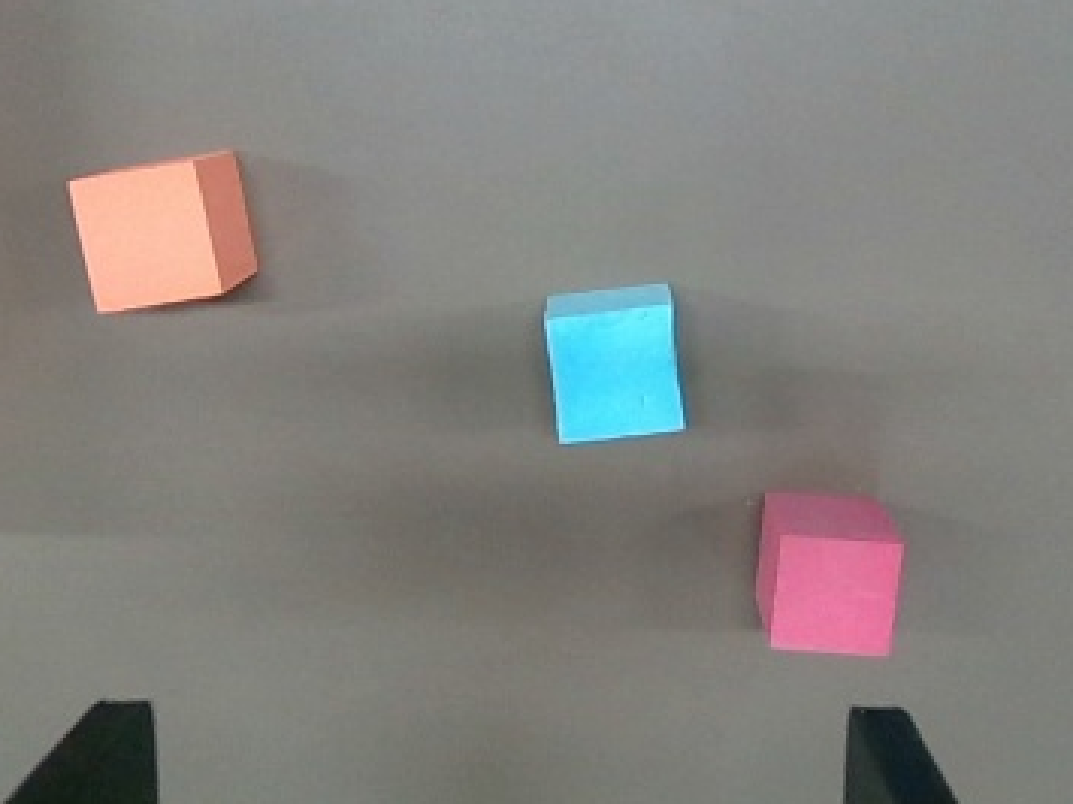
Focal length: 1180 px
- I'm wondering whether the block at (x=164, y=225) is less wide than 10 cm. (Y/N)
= Y
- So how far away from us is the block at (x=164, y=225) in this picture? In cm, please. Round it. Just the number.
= 53
